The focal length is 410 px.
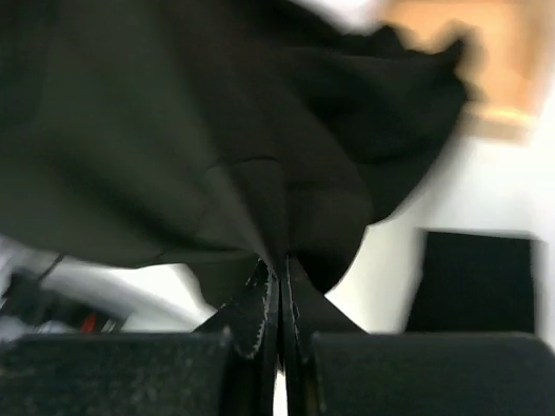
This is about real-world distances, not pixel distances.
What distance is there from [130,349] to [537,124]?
22.04 inches

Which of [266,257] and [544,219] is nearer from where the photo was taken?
[266,257]

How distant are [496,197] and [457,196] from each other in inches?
1.66

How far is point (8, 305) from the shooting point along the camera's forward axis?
1.884ft

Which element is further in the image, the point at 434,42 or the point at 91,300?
the point at 91,300

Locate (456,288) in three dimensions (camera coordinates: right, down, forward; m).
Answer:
(0.187, 0.083, 0.426)

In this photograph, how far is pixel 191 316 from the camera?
1.915 feet

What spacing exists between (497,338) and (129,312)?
2.178 ft

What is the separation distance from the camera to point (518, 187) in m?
0.462

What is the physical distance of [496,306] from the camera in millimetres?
398

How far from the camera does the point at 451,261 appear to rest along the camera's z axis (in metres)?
0.442

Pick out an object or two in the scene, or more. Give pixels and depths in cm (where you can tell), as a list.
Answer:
- black shirt [207,124]
- wooden rack [492,40]: 53.8 cm

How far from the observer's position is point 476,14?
563 mm

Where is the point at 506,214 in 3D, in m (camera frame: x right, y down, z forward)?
(0.258, 0.007, 0.457)

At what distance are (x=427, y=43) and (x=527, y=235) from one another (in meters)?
0.304

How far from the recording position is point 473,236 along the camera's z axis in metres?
0.449

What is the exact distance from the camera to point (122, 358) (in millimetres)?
33

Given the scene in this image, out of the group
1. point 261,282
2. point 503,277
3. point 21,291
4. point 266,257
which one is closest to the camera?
point 261,282
